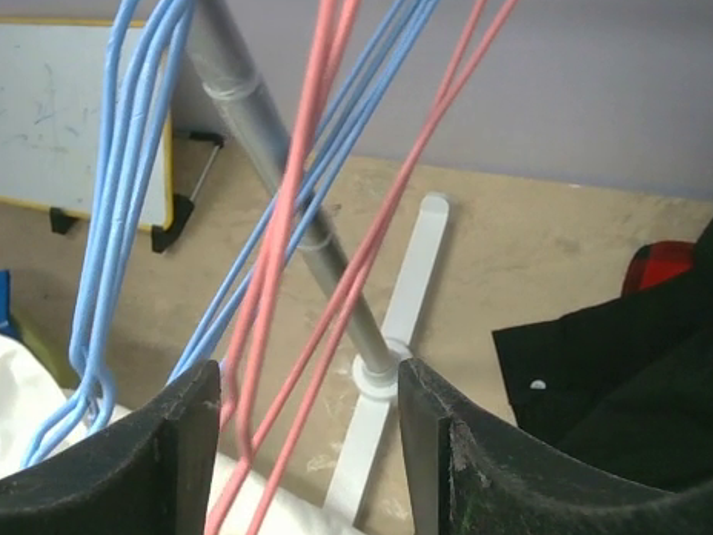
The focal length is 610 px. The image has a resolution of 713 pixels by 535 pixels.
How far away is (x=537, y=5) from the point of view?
46.8cm

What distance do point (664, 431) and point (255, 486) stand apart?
29.2 cm

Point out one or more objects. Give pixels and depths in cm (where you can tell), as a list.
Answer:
- hanger (289,197)
- rack pole (242,96): 23.4 cm
- blue hangers (128,159)

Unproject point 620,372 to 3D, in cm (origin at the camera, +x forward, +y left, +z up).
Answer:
(50.0, -21.3, -8.6)

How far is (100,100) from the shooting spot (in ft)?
2.082

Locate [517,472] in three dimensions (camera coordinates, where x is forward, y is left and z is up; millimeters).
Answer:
(78, -21, -27)

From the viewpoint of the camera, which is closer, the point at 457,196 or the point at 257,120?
the point at 257,120

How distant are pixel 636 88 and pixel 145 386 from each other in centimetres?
52.1

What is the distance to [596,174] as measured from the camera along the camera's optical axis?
60.0cm

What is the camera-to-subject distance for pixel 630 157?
0.571 metres

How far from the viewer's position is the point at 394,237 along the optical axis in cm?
62.4

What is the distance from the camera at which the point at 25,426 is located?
416mm

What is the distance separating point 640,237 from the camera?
57.3cm

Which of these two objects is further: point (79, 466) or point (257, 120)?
point (257, 120)

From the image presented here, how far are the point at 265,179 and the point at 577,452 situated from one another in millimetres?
315

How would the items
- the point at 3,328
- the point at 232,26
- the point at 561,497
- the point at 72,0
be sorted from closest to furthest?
the point at 561,497 < the point at 232,26 < the point at 3,328 < the point at 72,0

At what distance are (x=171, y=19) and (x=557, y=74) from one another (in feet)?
1.379

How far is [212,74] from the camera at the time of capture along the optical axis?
22.2 centimetres
